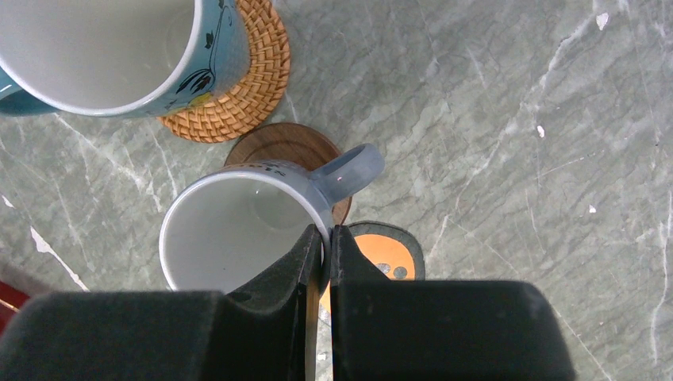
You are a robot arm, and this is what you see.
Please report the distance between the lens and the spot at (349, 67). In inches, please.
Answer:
Looks like 8.8 in.
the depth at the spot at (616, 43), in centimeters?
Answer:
Roughly 21.5 cm.
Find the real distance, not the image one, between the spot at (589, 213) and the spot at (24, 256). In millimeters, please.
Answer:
Close to 414 mm.
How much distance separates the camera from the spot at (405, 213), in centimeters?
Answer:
Approximately 24.1 cm.
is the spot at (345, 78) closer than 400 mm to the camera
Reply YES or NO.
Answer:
YES
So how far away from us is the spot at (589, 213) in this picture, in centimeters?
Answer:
Close to 23.7 cm.
